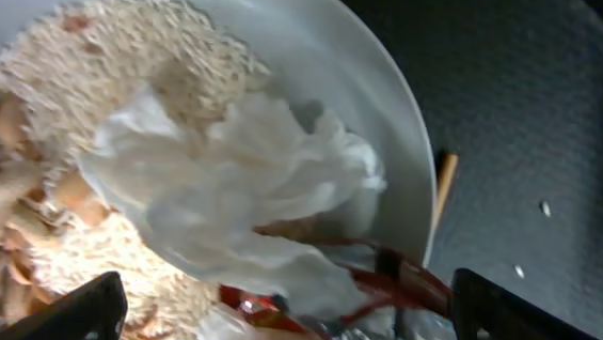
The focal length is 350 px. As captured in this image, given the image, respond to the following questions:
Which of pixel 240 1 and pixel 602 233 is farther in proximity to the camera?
pixel 602 233

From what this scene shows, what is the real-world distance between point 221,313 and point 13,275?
83mm

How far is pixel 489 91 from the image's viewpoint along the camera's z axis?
14.6 cm

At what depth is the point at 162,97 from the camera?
0.125 meters

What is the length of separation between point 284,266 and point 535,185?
0.391ft

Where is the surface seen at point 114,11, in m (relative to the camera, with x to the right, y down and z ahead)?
(-0.068, -0.057, 0.122)

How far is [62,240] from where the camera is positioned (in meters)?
0.131

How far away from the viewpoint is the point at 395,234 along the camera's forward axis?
0.142 m

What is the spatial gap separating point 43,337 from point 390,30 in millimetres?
142

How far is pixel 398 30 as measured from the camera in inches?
5.45

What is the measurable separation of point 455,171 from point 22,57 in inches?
6.86

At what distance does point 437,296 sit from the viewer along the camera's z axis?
0.118 m

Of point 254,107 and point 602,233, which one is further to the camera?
point 602,233

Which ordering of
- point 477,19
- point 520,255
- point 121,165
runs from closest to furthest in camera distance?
1. point 121,165
2. point 477,19
3. point 520,255

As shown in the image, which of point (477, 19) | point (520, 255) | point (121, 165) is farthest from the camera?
point (520, 255)

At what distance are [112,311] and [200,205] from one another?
4.2 cm

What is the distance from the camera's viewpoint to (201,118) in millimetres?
129

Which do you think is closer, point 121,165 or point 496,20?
point 121,165

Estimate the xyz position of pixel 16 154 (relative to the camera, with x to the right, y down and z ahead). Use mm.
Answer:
(-104, -6, 121)

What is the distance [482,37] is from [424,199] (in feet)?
0.229

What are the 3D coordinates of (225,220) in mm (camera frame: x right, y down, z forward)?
(-26, 18, 120)

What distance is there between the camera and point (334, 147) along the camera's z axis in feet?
0.443

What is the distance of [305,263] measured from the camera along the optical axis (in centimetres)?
11.6
